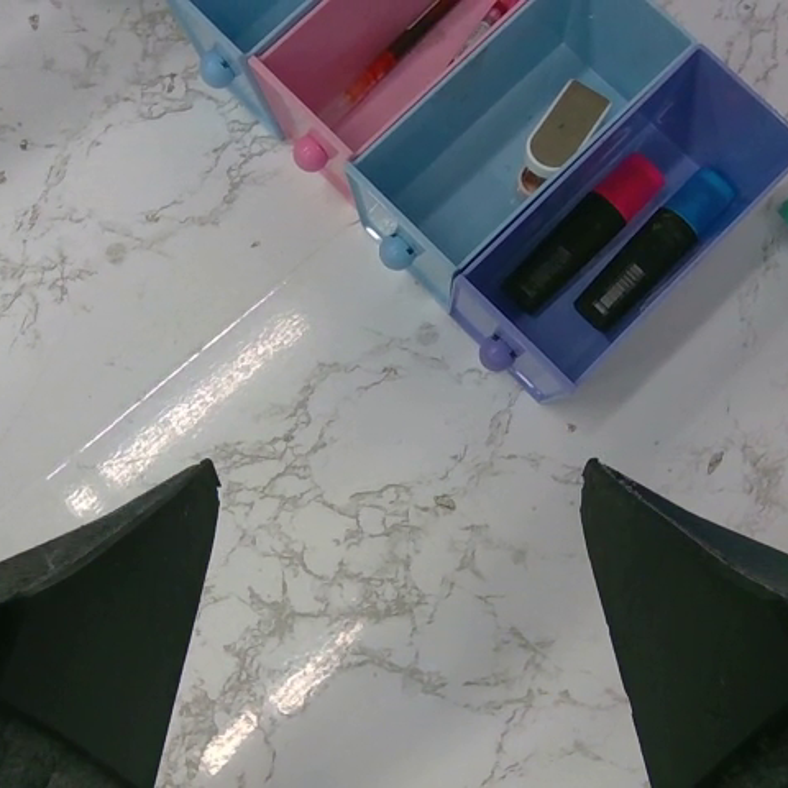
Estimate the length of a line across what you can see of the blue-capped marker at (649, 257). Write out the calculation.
True size ≈ 10.8 cm
Edges: (590, 322), (723, 177)
Size in the image = sqrt((723 - 590)^2 + (322 - 177)^2) = 197 px
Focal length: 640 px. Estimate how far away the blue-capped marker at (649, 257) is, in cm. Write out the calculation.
Depth = focal length * true size / size in the image = 640 * 10.8 / 197 = 35.1 cm
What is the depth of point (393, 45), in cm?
38.1
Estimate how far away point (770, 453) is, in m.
0.353
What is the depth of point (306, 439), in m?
0.367
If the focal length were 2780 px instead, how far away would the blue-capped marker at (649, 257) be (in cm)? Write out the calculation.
Depth = focal length * true size / size in the image = 2780 * 10.8 / 197 = 152.4 cm
